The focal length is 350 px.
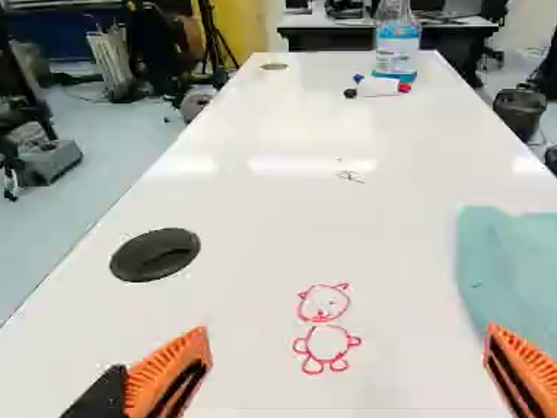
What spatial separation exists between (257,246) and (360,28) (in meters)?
1.508

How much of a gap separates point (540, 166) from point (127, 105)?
3548 mm

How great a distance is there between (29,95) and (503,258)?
289.6 centimetres

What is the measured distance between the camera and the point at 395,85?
854 mm

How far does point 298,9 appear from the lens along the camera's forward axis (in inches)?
76.38

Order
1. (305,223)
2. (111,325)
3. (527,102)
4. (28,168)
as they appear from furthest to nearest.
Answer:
1. (28,168)
2. (527,102)
3. (305,223)
4. (111,325)

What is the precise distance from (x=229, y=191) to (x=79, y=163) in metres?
2.331

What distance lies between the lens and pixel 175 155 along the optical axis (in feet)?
1.987

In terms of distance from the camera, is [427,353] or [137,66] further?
[137,66]

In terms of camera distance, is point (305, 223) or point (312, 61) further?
point (312, 61)

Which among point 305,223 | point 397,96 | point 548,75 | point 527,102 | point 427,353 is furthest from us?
point 548,75

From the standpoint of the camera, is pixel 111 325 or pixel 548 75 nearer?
pixel 111 325

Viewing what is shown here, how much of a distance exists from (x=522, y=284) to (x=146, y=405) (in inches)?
11.87

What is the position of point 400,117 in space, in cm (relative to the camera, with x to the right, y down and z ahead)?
(24.3, -18.2, 69.4)

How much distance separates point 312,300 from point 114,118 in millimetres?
3268

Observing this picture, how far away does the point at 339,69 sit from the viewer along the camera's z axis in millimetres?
1050

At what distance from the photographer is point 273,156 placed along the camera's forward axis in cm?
57.7

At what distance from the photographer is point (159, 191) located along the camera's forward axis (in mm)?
505

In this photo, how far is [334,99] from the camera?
80.6 centimetres

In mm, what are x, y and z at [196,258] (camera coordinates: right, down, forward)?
(-83, 53, 374)

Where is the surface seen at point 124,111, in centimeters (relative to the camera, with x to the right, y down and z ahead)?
(-125.9, -79.3, 335.0)

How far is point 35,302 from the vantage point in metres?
0.342

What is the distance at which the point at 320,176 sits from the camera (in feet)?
1.657
